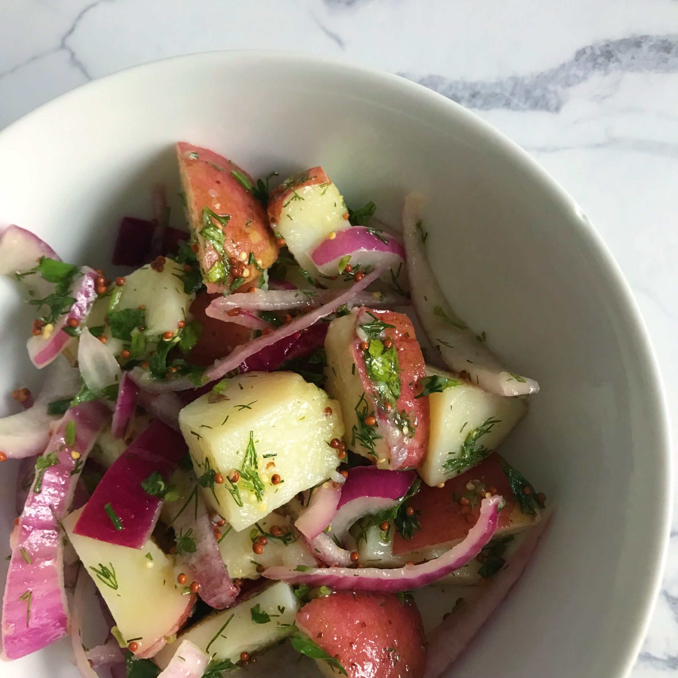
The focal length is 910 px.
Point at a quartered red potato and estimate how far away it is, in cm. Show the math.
Location: (379, 386)
Edge pixels: (360, 308), (399, 468)
Size in the image = √((399 − 360)² + (468 − 308)²) = 165 px
Actual size ≈ 3.9 cm
Depth = focal length × actual size / size in the image = 910 × 3.9 / 165 = 21.5 cm
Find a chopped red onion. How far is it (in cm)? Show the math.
Location: (258, 342)
Edge pixels: (150, 390), (382, 270)
Size in the image = √((382 − 150)² + (390 − 270)²) = 261 px
Actual size ≈ 6.3 cm
Depth = focal length × actual size / size in the image = 910 × 6.3 / 261 = 22.0 cm
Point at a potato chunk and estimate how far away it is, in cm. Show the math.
Location: (260, 443)
Edge pixels: (201, 479), (331, 399)
Size in the image = √((331 − 201)² + (479 − 399)²) = 153 px
Actual size ≈ 3.5 cm
Depth = focal length × actual size / size in the image = 910 × 3.5 / 153 = 20.8 cm
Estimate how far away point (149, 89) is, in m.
0.211
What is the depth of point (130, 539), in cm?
21.0
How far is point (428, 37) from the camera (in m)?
0.268
